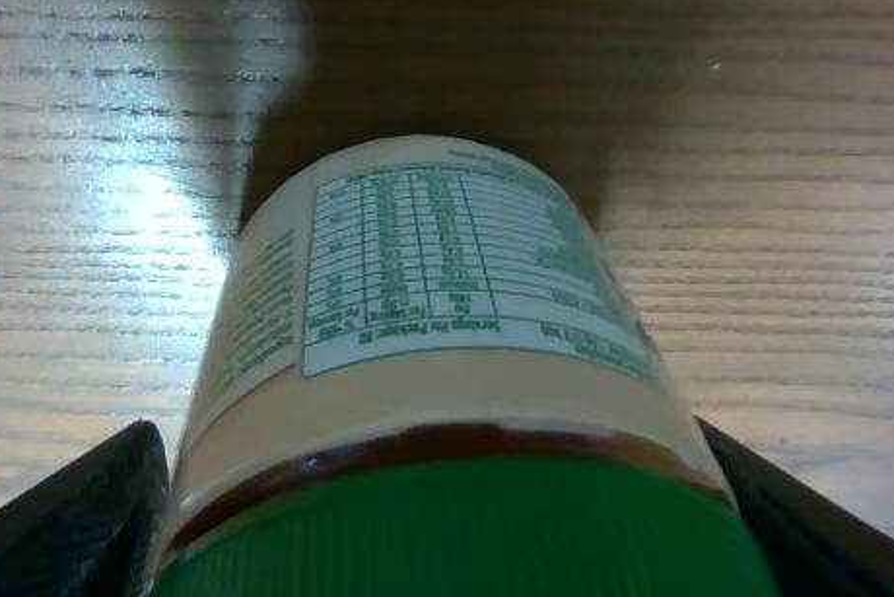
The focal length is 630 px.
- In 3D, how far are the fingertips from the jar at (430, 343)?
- 0.041 m
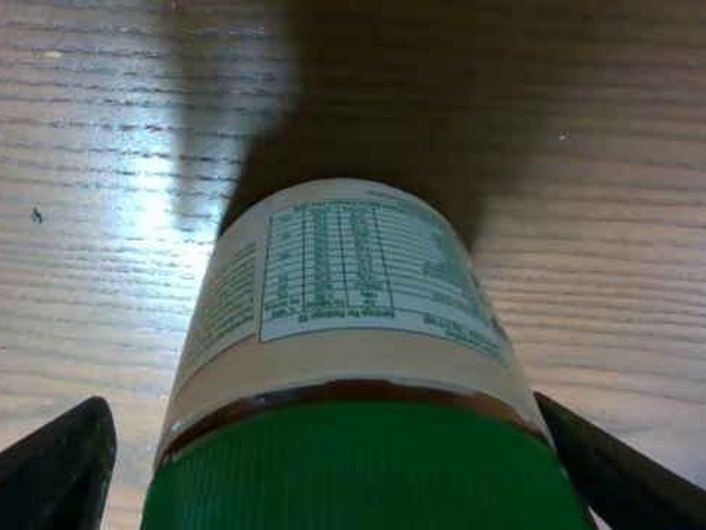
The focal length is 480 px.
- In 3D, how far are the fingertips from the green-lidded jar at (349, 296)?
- 0.038 m
